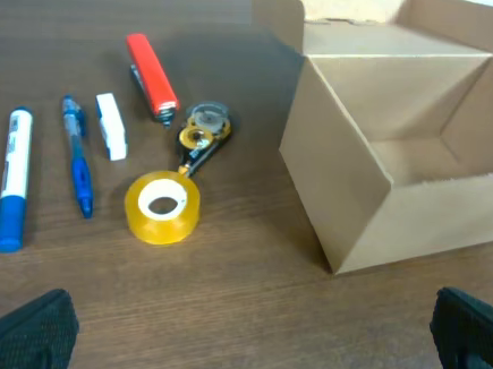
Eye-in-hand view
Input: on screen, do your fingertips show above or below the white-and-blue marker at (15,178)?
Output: In the camera image, the fingertips are below the white-and-blue marker at (15,178).
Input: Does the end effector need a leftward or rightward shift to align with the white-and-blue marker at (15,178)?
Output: To bring the tool in line with the white-and-blue marker at (15,178), nudge it left.
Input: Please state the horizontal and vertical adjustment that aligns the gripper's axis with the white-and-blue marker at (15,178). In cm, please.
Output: The alignment correction needed for the white-and-blue marker at (15,178) in the gripper frame is 17.7 centimetres left and 4.5 centimetres down.
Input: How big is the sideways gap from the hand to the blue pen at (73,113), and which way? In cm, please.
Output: For the fingers to line up with the blue pen at (73,113), the hand should shift 16.4 centimetres left.
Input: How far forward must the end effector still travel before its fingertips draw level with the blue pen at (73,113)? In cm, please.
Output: Along the gripper's pointing direction, the blue pen at (73,113) lies ahead of the fingertips by 24.5 centimetres.
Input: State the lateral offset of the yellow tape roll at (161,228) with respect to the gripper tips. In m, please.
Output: The lateral move that lines the hand up with the yellow tape roll at (161,228) is 0.067 metres left.
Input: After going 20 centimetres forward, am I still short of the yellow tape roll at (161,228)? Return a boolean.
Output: False
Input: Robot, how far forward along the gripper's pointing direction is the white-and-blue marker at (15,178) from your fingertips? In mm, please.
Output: In the pointing direction, the distance still to close between the jaws and the white-and-blue marker at (15,178) is 167 millimetres.
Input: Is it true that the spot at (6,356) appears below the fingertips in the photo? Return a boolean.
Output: True.
